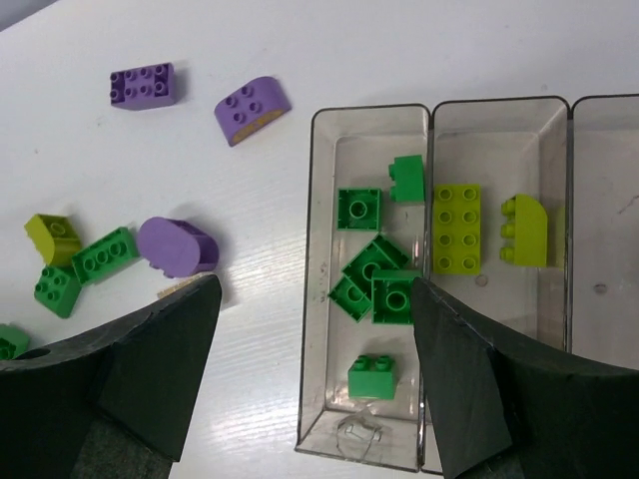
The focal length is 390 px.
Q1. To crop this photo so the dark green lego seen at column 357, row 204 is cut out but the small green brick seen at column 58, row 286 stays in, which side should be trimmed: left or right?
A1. right

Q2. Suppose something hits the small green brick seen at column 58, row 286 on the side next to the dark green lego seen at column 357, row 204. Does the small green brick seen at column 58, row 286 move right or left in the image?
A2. left

